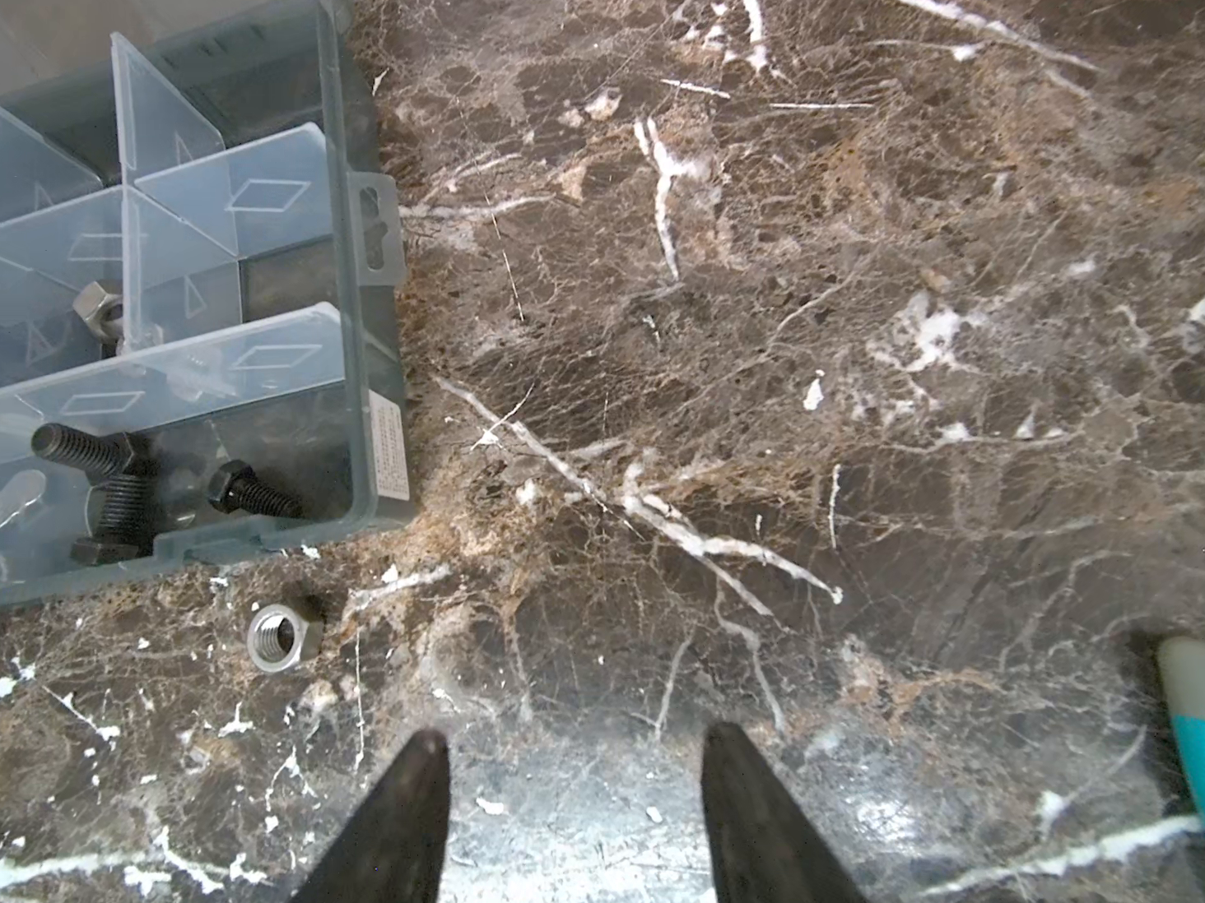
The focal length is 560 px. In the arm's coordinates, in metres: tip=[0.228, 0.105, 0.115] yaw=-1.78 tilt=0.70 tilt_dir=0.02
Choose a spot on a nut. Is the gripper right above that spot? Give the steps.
Nut: at (98, 306)
Going straight down, the gripper lands at: (630, 658)
Error right in the picture ≈ -0.216 m
Error up in the picture ≈ 0.132 m
Picture right, in the arm's axes = (cos(yaw), sin(yaw)) = (cos(-1.78), sin(-1.78)) = (-0.208, -0.978)
Picture up, in the arm's axes = (-sin(yaw), cos(yaw)) = (0.978, -0.208)
Move = error right × picture right + error up × picture up = -0.216 × (-0.208, -0.978) + 0.132 × (0.978, -0.208) = (0.174, 0.184) m
Goal = tip + move = (0.228, 0.105) + (0.174, 0.184) = (0.402, 0.289) m
Length of the move = √(0.174² + 0.184²) = 0.253 m
Lined up (within 0.02 m)? 0.253 ≥ 0.02, so no
